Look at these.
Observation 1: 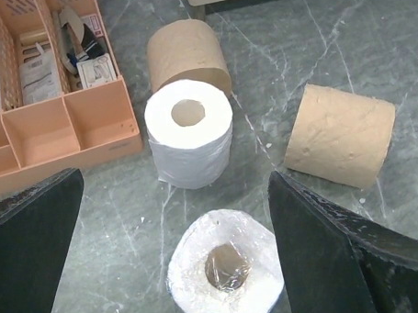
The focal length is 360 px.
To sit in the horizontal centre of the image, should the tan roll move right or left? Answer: Left.
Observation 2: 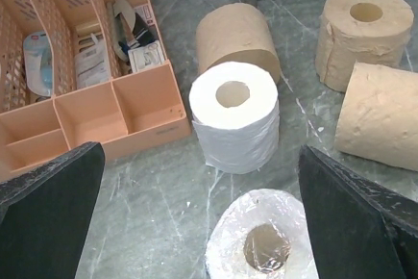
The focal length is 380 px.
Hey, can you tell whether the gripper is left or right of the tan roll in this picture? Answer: Left.
